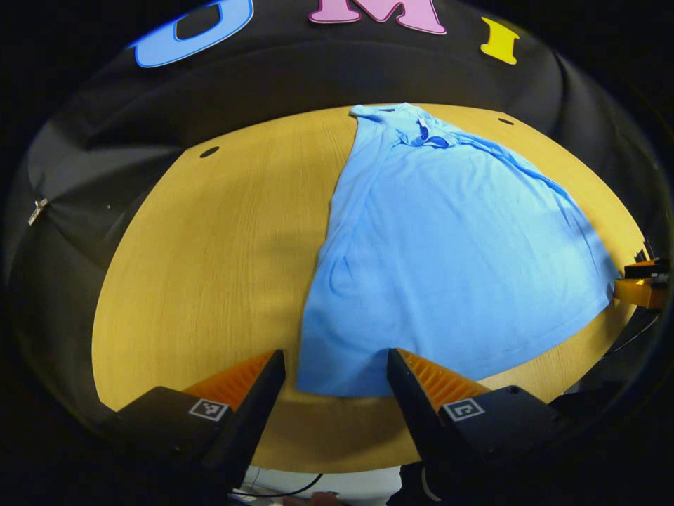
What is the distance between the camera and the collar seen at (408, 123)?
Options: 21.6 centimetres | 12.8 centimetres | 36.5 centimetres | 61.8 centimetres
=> 36.5 centimetres
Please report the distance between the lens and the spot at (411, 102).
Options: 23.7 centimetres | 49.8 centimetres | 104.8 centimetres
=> 49.8 centimetres
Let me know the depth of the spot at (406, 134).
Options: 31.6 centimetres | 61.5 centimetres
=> 31.6 centimetres
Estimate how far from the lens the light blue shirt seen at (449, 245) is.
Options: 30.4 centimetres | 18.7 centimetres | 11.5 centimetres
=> 18.7 centimetres
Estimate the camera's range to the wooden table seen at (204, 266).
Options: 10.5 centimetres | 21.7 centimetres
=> 21.7 centimetres
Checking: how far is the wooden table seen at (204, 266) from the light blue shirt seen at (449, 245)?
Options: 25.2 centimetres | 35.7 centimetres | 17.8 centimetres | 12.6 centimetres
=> 25.2 centimetres
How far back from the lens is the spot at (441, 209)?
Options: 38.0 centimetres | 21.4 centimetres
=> 21.4 centimetres
